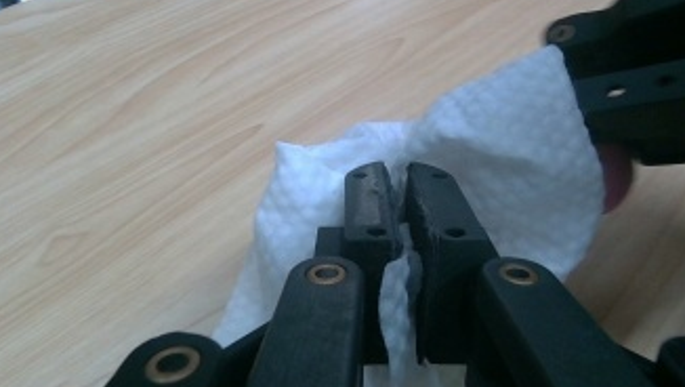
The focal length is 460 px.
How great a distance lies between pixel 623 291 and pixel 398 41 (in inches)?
6.70

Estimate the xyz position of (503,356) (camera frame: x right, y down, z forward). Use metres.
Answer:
(0.021, 0.022, 0.060)

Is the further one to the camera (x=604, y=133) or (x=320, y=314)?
(x=604, y=133)

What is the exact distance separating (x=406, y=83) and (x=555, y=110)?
15.6 centimetres

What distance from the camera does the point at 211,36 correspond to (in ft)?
0.877

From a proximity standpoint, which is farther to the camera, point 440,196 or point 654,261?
point 654,261

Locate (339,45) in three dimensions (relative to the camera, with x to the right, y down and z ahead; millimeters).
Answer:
(-2, -85, 260)

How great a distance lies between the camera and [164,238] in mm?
195

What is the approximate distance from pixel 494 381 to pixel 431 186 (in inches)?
1.55

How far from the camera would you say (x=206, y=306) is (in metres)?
0.178

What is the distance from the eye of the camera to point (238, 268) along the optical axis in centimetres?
18.6

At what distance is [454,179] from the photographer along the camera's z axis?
97 mm

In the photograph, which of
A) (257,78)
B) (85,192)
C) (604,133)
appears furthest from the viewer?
(257,78)

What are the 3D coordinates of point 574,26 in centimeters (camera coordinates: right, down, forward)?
(6.2, -4.5, 11.9)

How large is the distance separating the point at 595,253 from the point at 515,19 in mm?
153

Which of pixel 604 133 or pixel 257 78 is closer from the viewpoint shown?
pixel 604 133

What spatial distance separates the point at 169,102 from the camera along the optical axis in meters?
0.239

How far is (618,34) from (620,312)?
0.111 metres

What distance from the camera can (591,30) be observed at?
0.377 ft

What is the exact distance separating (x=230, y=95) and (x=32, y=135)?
0.100 meters

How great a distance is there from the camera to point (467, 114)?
9.6cm

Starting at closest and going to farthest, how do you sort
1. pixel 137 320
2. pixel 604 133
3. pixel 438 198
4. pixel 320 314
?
pixel 320 314, pixel 438 198, pixel 604 133, pixel 137 320

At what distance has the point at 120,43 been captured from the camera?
267 millimetres
